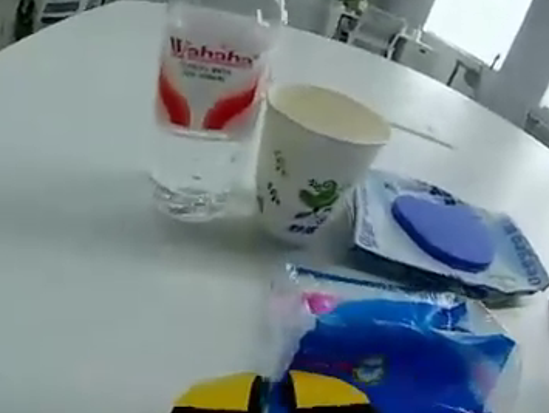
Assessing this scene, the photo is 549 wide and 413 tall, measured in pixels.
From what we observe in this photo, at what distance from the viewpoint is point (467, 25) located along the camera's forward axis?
2.84 m

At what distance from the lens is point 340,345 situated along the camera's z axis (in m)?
0.12

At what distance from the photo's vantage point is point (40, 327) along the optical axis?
116 mm

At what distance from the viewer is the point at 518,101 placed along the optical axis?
123.1 centimetres

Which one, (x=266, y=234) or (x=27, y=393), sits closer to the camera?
(x=27, y=393)

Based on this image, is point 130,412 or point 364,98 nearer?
point 130,412

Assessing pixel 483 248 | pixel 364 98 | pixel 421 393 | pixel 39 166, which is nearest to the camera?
pixel 421 393

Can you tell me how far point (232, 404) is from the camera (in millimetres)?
82

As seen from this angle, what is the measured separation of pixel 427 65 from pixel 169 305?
3552 mm

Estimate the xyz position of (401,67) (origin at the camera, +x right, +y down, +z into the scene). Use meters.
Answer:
(0.385, -0.430, 0.880)

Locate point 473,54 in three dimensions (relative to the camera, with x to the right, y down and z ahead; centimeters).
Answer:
(216.0, -169.5, 279.1)

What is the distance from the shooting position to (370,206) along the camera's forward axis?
0.768 feet

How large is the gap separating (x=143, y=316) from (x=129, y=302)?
0.01m

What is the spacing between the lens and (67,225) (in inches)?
6.43

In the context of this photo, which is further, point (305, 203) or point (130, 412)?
point (305, 203)

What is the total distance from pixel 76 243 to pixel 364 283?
0.561ft

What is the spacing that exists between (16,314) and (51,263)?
0.117 feet

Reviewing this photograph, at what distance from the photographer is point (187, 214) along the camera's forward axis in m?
0.19

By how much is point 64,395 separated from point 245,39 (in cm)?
16.8

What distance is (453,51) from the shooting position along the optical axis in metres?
2.93

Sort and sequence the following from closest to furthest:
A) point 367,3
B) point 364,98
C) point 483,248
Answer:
point 483,248, point 364,98, point 367,3

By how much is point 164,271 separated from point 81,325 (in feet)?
0.17

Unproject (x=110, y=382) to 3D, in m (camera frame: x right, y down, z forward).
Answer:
(-0.070, 0.073, 0.110)
